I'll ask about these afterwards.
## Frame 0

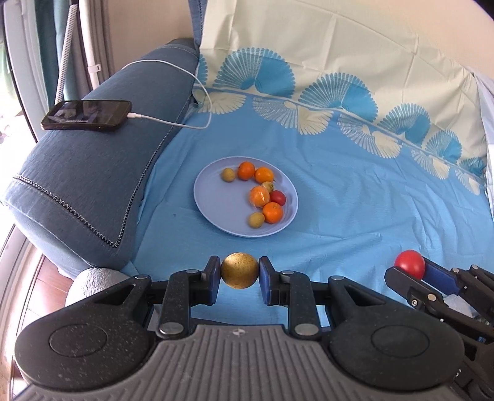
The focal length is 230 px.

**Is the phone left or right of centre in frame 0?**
left

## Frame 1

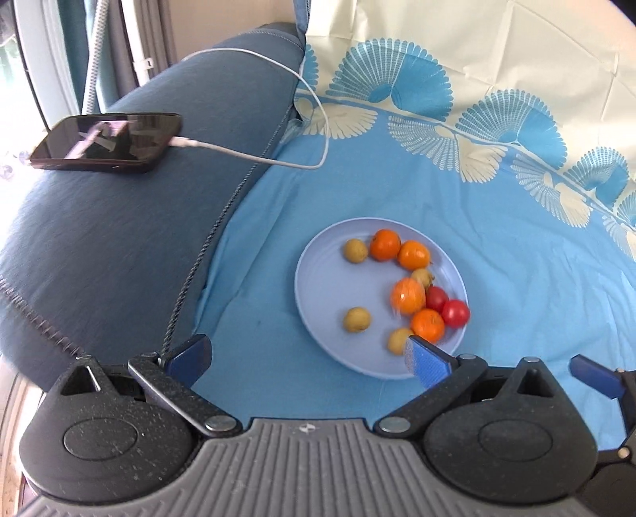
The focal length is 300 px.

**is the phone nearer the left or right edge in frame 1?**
left

